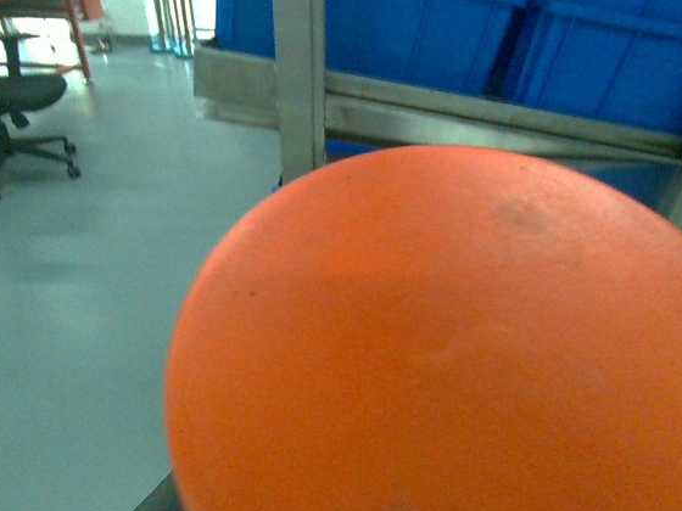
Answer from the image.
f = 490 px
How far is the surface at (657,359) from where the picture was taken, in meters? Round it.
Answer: 0.07 meters
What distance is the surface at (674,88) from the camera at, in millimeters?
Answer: 754 millimeters
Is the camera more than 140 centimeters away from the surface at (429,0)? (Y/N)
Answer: N
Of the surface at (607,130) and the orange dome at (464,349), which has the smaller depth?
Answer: the orange dome at (464,349)
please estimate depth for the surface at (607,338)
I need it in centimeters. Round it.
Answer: 7 centimeters
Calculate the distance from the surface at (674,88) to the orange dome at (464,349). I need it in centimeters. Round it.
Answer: 90 centimeters
